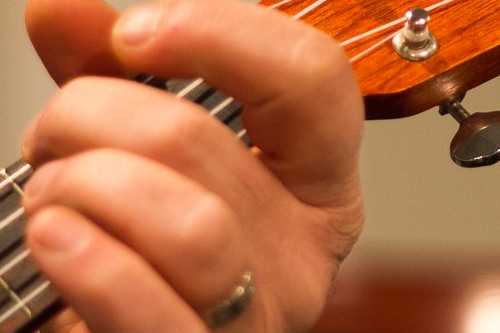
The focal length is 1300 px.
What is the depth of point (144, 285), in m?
0.338
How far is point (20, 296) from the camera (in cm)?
37.2
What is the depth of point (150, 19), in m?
0.358
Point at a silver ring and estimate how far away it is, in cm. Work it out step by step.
Pixel: (233, 303)
Endpoints: (211, 325), (254, 280)
Size in the image = sqrt((254 - 211)^2 + (325 - 280)^2) = 62 px
Actual size: about 1.7 cm
Distance from the camera = focal length * actual size / size in the image = 1300 * 1.7 / 62 = 35.6 cm
